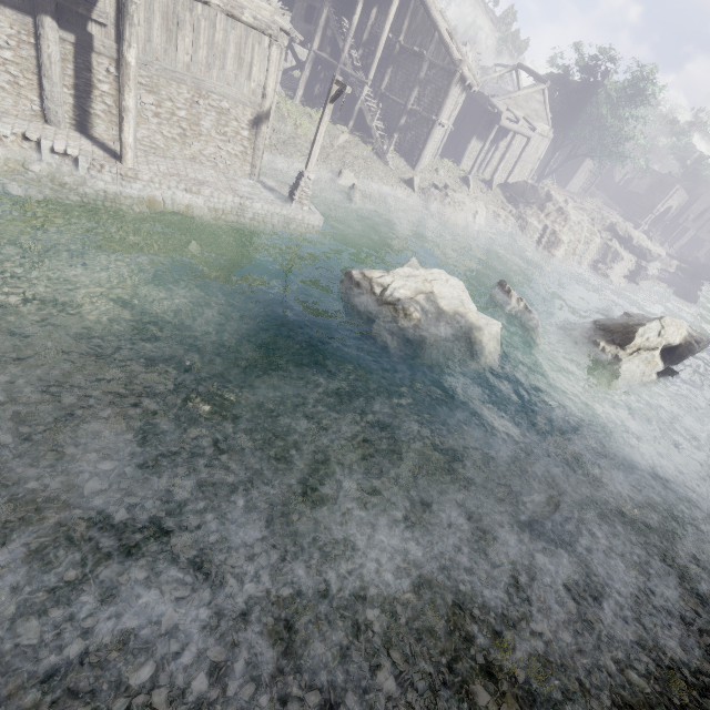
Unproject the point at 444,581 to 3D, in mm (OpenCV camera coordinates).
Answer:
(1570, 3989, 6242)

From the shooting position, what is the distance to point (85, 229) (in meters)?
10.9

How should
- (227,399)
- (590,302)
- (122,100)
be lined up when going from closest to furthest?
(227,399) → (122,100) → (590,302)

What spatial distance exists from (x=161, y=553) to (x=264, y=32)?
55.4 ft

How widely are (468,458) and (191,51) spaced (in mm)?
16541

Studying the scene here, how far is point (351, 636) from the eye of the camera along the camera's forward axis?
16.8ft

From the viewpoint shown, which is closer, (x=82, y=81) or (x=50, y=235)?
(x=50, y=235)

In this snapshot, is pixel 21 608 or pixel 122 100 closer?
pixel 21 608

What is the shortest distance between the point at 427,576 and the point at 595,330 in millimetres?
15655

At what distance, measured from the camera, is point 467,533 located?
729cm

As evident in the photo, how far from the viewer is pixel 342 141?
2461 centimetres

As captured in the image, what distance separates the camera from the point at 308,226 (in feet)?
53.6

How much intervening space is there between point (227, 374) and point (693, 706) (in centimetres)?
1039

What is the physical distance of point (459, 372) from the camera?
501 inches

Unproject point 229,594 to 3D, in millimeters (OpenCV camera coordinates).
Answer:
(-1804, 3425, 5086)

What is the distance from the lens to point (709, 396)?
19.5 metres

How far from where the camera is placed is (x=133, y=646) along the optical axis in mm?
4375

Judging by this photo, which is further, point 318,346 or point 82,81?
point 82,81

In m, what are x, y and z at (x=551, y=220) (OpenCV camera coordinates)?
(17.25, -11.81, 31.09)

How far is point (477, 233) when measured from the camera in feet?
85.5

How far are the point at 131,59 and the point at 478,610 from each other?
16.4 metres

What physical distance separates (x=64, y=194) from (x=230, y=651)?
13.9m

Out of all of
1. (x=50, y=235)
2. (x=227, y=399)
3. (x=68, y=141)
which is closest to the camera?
(x=227, y=399)
